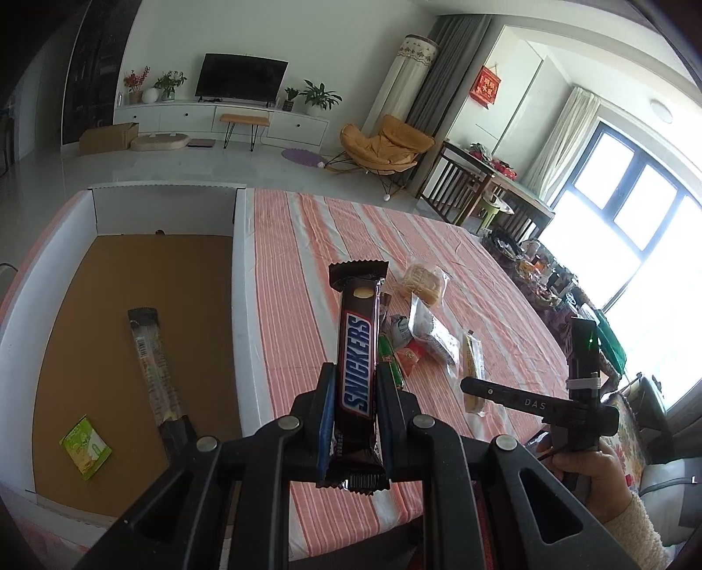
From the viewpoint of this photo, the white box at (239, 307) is 241 millimeters away.
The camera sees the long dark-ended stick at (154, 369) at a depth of 240 millimeters.
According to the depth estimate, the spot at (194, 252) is 390 millimeters from the camera.
